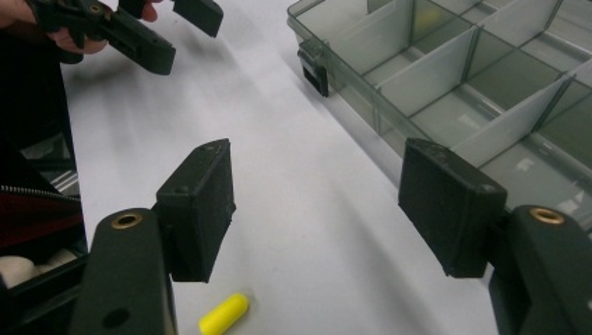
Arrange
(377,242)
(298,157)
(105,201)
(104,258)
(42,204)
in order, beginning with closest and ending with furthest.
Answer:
(104,258)
(377,242)
(298,157)
(105,201)
(42,204)

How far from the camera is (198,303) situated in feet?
0.537

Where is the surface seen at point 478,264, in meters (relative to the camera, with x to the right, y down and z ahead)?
(0.048, 0.026, 0.079)

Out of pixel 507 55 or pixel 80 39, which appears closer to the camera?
pixel 507 55

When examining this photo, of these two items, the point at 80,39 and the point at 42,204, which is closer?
the point at 80,39

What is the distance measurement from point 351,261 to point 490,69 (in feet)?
0.417

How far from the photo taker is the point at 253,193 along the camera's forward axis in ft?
0.618

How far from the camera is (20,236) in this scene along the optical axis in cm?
24.5

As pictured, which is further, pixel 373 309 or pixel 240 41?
pixel 240 41

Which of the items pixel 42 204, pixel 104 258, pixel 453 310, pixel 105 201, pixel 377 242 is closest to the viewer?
pixel 104 258

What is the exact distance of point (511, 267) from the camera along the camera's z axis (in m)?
0.066

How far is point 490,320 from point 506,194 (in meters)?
0.088

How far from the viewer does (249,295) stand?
15.9 cm

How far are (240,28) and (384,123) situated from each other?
0.185 m

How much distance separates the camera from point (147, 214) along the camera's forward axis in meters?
0.073

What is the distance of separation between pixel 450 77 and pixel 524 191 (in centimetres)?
7.3

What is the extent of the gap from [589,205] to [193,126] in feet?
0.780

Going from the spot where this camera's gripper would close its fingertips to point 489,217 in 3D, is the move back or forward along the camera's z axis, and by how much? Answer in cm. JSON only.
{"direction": "back", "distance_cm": 4.0}

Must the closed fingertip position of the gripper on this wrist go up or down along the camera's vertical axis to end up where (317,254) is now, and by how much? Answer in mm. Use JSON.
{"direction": "down", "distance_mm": 40}

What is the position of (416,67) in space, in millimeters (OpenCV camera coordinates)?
(61, -50, 152)

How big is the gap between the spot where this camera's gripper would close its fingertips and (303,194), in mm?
67

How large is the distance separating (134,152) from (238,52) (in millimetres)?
119

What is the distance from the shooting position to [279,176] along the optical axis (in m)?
0.189

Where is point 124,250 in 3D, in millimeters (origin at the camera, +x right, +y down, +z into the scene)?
(-35, 17, 61)

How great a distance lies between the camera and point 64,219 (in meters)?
0.276

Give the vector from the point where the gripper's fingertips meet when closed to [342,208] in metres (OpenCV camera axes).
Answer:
(0.017, 0.016, 0.056)

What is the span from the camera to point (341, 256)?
0.156 metres
